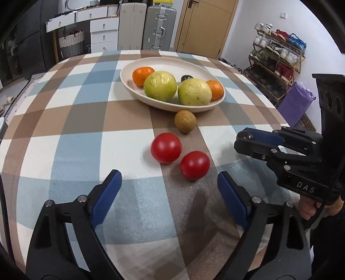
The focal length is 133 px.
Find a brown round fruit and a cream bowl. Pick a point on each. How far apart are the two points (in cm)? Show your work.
Brown round fruit: at (185, 121), depth: about 15.9 cm
Cream bowl: at (172, 104), depth: about 16.5 cm
Offset in the image plane: about 2.6 cm
Depth offset = 16.5 - 15.9 = 0.6 cm
Distance = sqrt(offset in the image plane^2 + depth offset^2) = sqrt(2.6^2 + 0.6^2) = 2.7 cm
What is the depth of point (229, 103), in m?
0.251
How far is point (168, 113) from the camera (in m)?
0.195
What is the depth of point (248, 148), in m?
0.130
